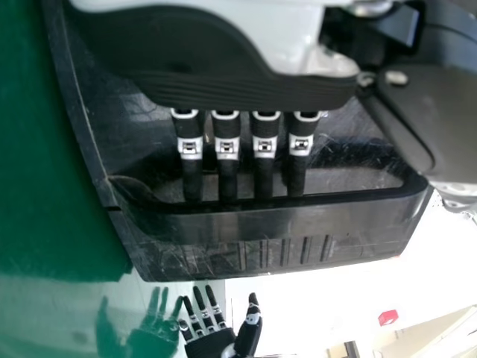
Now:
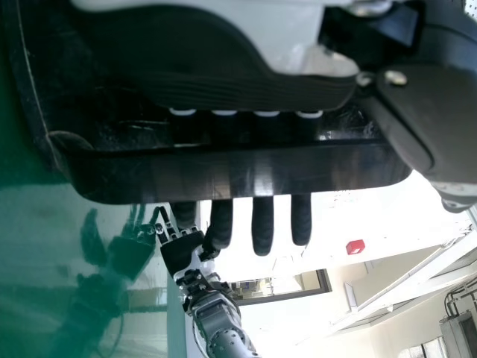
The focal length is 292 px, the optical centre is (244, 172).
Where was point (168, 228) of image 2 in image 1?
[193, 323]
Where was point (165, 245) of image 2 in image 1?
[190, 342]
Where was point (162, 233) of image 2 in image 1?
[187, 329]
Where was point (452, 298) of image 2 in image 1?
out of view
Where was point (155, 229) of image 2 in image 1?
[178, 325]
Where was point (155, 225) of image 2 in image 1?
[178, 321]
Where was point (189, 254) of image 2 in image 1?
[218, 356]
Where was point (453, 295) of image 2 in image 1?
out of view
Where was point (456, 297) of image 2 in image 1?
out of view
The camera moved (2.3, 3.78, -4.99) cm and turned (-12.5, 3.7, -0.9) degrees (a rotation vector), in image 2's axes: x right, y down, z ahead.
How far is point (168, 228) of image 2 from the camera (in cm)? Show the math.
In image 1: (193, 323)
Lens distortion: too large to triangulate
Depth by eye ≈ 45.5 cm
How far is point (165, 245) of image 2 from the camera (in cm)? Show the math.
In image 1: (190, 342)
Lens distortion: too large to triangulate
Depth by eye ≈ 43.1 cm
